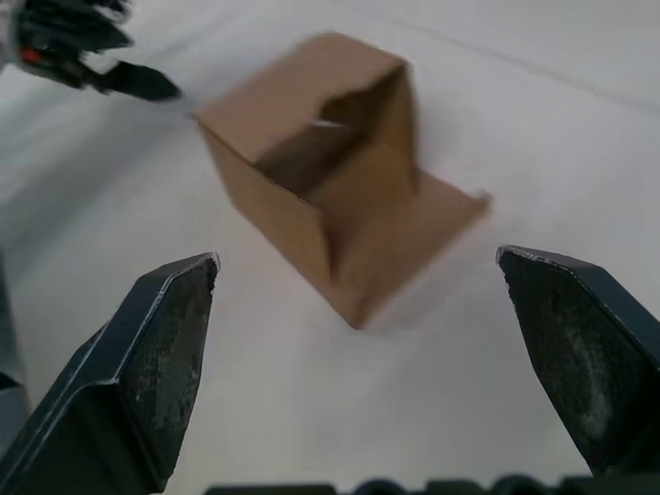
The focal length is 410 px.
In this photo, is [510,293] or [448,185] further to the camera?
[448,185]

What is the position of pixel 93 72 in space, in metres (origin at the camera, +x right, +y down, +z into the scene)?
(-0.199, -0.144, 0.334)

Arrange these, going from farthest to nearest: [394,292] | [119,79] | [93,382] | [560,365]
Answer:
[119,79], [394,292], [560,365], [93,382]

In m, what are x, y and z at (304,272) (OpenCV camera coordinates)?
(-0.014, 0.016, 0.222)

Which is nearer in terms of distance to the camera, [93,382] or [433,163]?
[93,382]

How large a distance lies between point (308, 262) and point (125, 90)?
0.262 m

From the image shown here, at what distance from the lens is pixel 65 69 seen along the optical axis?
315mm

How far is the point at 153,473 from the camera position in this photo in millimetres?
66

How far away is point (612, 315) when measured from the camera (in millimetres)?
64

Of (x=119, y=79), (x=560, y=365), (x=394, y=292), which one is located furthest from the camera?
(x=119, y=79)

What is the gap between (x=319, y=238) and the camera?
18.1cm

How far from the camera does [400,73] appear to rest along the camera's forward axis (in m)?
0.210

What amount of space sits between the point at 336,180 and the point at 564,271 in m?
0.187

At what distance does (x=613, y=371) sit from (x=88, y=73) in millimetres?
397

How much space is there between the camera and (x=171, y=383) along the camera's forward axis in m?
0.072

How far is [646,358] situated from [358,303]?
0.148m

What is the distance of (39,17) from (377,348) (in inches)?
12.74

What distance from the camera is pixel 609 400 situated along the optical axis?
64mm

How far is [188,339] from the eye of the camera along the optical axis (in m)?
0.080

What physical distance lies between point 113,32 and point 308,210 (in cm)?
26.0

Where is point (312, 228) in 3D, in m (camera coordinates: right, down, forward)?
(-0.008, -0.007, 0.180)

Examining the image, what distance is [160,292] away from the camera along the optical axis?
0.233ft

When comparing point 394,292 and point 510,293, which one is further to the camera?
point 394,292
